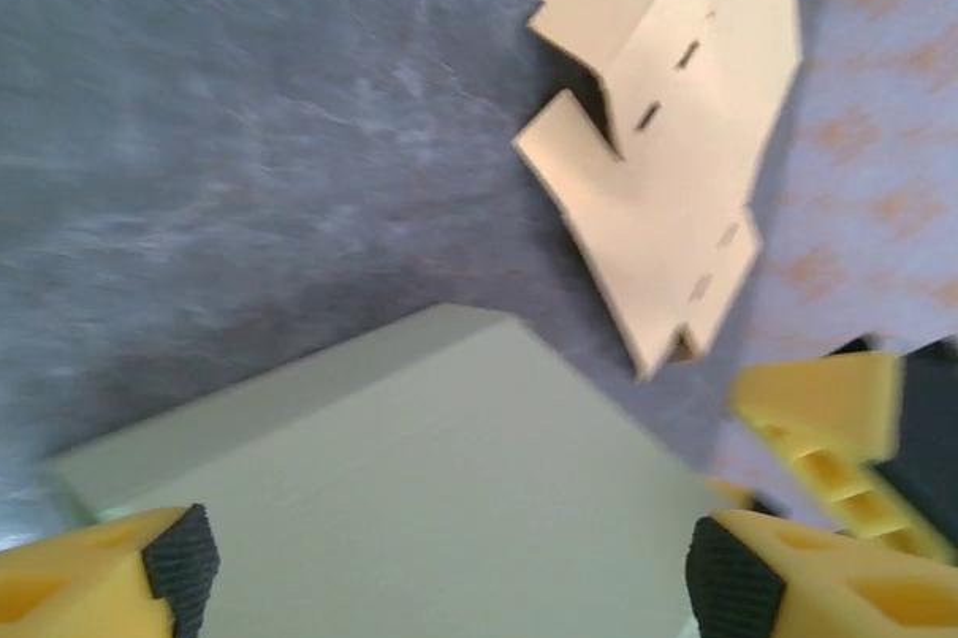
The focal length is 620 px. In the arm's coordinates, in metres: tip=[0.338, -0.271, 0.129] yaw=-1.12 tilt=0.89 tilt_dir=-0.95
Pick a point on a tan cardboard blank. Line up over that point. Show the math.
Tan cardboard blank: pixel (678, 13)
Spot straight below the gripper: (117, 356)
Error right in the image: about 0.257 m
Error up in the image: about 0.100 m
Image right, in the arm's axes = (cos(yaw), sin(yaw)) = (cos(-1.12), sin(-1.12)) = (0.436, -0.900)
Image up, in the arm's axes = (-sin(yaw), cos(yaw)) = (0.900, 0.436)
Move = error right * image right + error up * image up = 0.257 * (0.436, -0.900) + 0.100 * (0.900, 0.436) = (0.202, -0.188) m
Goal = tip + move = (0.338, -0.271) + (0.202, -0.188) = (0.540, -0.459) m
Distance to move = sqrt(0.202^2 + (-0.188)^2) = 0.276 m
Lined up already (within 0.02 m)? 0.276 >= 0.02, so no
